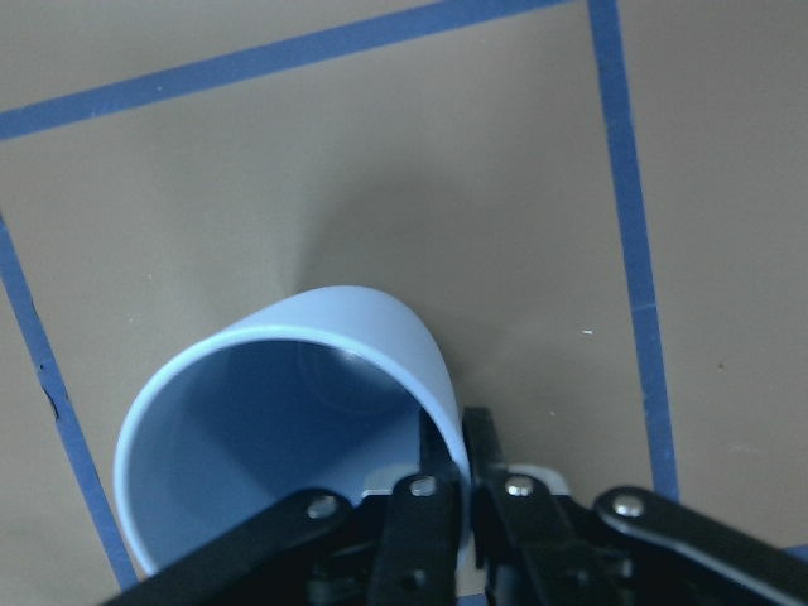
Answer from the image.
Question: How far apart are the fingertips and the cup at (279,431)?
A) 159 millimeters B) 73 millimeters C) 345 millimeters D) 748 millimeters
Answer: B

